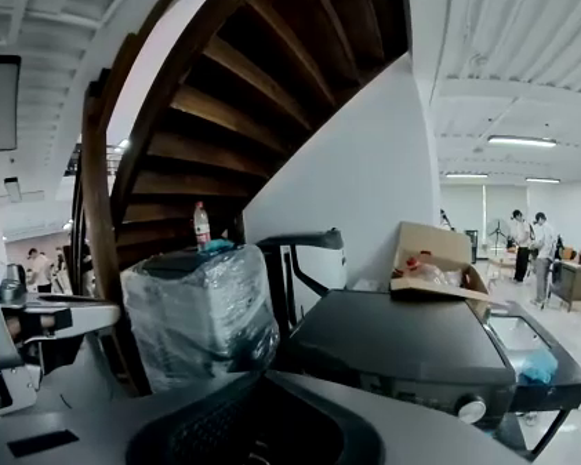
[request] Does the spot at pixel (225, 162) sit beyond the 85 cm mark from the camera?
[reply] Yep
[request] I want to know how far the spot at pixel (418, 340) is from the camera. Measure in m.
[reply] 0.476
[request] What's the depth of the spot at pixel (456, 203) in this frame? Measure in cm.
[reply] 512.1
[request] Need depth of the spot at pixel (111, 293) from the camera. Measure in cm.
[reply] 101.3
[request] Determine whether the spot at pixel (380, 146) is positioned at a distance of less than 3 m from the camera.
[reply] Yep
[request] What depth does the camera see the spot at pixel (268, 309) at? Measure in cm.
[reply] 97.5
